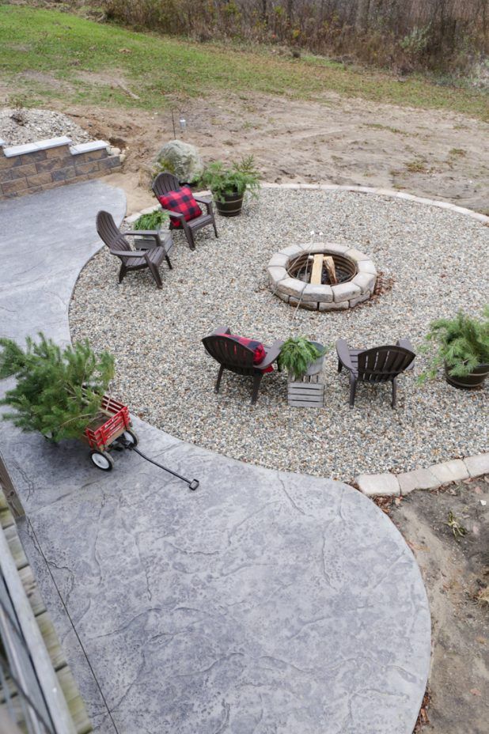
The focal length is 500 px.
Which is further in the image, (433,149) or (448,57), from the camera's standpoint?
(448,57)

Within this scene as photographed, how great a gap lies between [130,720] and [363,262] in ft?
17.5

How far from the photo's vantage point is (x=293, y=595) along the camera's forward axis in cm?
337

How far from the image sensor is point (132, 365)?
17.8ft

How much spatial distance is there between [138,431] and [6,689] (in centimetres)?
343

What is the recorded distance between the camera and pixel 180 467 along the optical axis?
4254 millimetres

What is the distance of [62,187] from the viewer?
31.0 ft

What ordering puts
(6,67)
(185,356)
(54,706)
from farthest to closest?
(6,67) > (185,356) > (54,706)

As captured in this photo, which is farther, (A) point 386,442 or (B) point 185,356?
(B) point 185,356

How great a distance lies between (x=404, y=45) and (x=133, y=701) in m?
18.3

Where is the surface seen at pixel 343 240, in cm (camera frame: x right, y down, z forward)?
(144, -186, 736)

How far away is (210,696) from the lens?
2922 mm

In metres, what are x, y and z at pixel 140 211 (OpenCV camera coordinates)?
(-1.73, -2.59, 8.39)

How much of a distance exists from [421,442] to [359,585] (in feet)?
5.01

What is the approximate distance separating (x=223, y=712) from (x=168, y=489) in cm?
164

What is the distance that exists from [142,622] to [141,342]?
314cm

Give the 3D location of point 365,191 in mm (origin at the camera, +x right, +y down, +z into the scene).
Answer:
(2108, -3041, 8742)

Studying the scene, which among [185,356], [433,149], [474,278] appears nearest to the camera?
[185,356]

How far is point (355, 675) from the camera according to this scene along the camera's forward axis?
298 cm

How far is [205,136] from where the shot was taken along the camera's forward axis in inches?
432

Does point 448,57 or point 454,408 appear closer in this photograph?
point 454,408

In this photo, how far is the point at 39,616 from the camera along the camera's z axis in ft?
5.95

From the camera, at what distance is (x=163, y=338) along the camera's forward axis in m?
5.75
